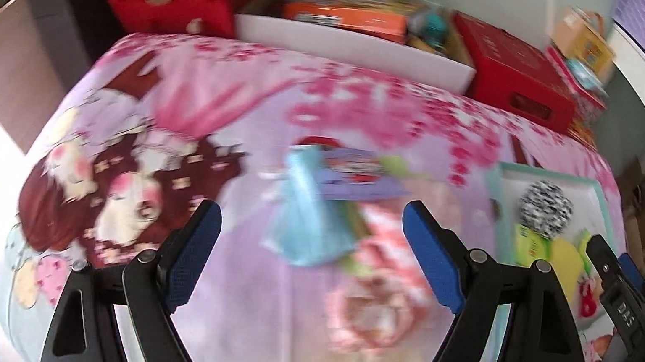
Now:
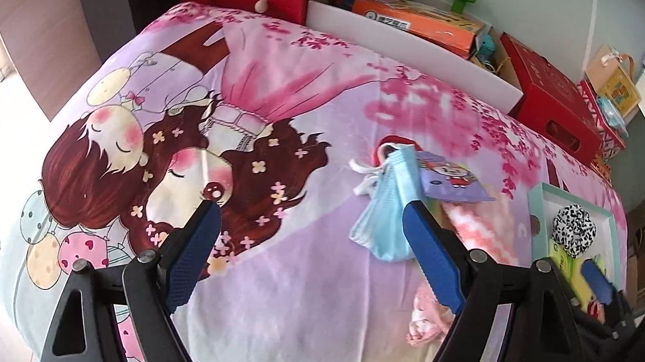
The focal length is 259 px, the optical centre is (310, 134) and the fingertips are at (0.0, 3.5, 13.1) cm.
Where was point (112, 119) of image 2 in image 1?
[66, 155]
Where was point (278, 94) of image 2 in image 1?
[203, 112]
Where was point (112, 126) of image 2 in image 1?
[66, 161]
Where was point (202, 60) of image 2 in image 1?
[138, 90]
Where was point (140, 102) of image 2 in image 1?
[88, 136]
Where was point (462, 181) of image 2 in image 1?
[369, 178]
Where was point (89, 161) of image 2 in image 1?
[51, 194]
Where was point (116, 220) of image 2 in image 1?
[75, 242]
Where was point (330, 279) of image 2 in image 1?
[247, 285]
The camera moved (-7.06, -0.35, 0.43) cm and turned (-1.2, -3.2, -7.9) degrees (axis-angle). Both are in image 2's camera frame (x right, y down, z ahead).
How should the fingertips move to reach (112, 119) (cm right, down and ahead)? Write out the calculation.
Match in image 1: (66, 155)
Lens distortion: too large to triangulate
Depth by eye ≈ 21.6 cm
Right of the camera ≈ -21.0 cm
Down from the camera ≈ -1.5 cm
Offset = (right, down, depth) - fingertips = (-21.0, -1.5, 21.6) - (0.0, 3.5, 13.1) = (-21.0, -5.0, 8.5) cm
Between the fingers? no
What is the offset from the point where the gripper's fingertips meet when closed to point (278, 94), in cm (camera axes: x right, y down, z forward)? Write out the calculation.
Match in image 1: (203, 112)
Lens distortion: too large to triangulate
Depth by eye ≈ 29.0 cm
Right of the camera = (x - centre x) * depth / focal length = (278 - 310) * 29.0 / 259 = -3.6 cm
Down from the camera = (y - centre y) * depth / focal length = (94 - 134) * 29.0 / 259 = -4.5 cm
Offset = (right, down, depth) - fingertips = (-3.6, -4.5, 29.0) - (0.0, 3.5, 13.1) = (-3.6, -8.0, 15.9) cm
Between the fingers? no
